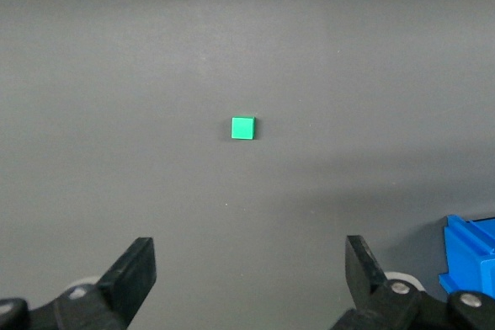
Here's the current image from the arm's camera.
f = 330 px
Advance the TCP 80cm along its approach direction: would it remain short of the green cube? Answer: No
In the wrist-mounted camera's picture, how far above or below the tool's aim does the green cube appear? Answer: Up: 4.4cm
Align with the green cube: left or right? Answer: Left
